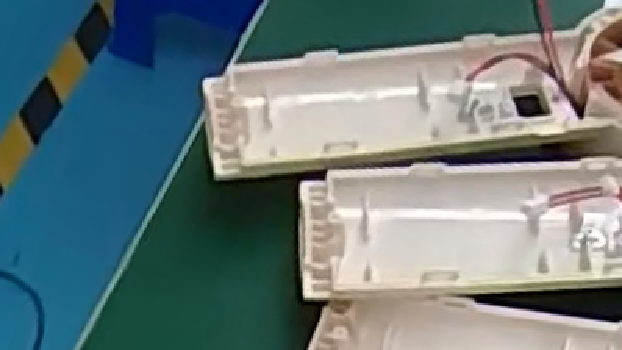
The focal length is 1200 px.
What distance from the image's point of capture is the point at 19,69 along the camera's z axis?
1509 mm

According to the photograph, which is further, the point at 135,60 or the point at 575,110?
the point at 135,60

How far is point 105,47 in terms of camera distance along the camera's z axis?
1.447 m

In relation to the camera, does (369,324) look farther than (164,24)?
No

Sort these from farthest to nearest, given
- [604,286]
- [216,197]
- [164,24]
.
[164,24] > [216,197] > [604,286]

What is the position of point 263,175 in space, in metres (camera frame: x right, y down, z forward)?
(-0.014, 0.000, 0.353)

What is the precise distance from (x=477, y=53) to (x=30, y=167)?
47.35 inches

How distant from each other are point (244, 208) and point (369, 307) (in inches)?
2.05

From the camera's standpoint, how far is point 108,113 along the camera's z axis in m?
1.480

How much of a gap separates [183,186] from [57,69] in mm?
1137

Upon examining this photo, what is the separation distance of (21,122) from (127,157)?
5.02 inches

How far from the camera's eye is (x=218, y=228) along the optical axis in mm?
364

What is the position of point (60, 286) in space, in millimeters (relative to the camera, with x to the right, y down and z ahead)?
(-304, 137, 1499)

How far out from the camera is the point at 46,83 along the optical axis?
56.74 inches

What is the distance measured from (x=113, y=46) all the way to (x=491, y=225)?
1.150 m

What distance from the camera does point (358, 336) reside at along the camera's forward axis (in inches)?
12.91

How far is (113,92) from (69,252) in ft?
0.678

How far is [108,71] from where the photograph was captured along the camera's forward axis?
4.803ft

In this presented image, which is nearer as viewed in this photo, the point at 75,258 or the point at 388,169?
the point at 388,169

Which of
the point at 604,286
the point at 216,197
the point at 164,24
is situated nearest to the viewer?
the point at 604,286

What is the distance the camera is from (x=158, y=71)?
55.83 inches

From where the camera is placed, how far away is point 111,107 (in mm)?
1478

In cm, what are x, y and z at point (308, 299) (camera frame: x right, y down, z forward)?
(-0.1, 3.4, 32.7)
